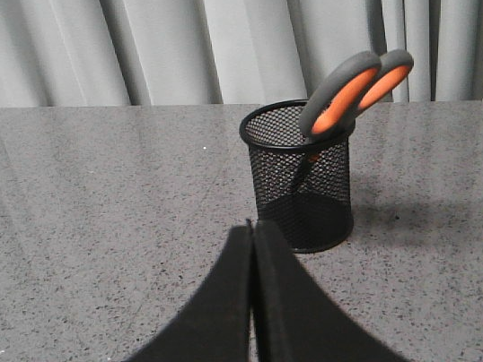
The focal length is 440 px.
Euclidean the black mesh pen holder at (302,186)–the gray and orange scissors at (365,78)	9.9 cm
